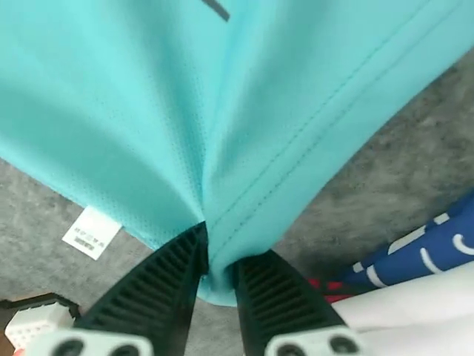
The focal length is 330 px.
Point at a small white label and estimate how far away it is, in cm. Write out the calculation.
Pixel: (91, 232)
Opposite edges: (75, 220), (107, 244)
Span in pixels = √((107 - 75)² + (244 - 220)²) = 40 px
Actual span ≈ 2.2 cm
Depth = focal length · actual span / span in pixels = 330 · 2.2 / 40 = 18.2 cm
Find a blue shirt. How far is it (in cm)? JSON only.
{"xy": [415, 256], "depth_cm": 14.4}
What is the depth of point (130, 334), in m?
0.077
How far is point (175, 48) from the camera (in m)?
0.118
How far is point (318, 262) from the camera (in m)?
0.178
